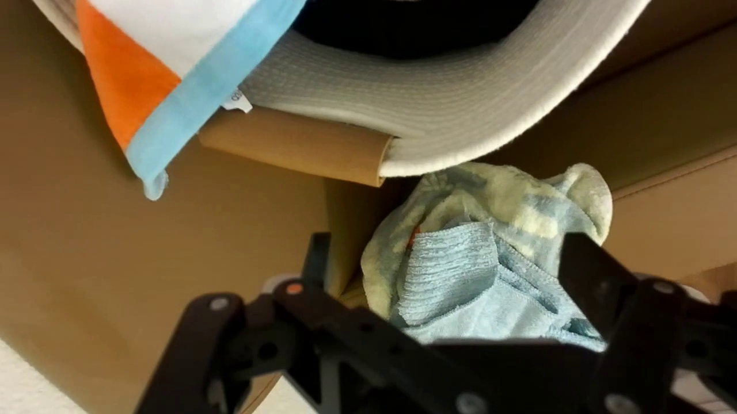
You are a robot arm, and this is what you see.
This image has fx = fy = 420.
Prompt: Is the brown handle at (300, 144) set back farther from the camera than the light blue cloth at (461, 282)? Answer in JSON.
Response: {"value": false}

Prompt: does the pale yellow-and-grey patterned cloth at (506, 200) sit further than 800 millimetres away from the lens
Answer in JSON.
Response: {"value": false}

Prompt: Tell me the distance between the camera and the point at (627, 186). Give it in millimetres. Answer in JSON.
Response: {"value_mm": 323}

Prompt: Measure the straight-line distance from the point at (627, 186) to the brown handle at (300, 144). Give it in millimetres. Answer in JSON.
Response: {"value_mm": 250}

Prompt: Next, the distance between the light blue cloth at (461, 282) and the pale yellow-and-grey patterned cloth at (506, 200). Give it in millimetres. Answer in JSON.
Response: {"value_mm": 77}

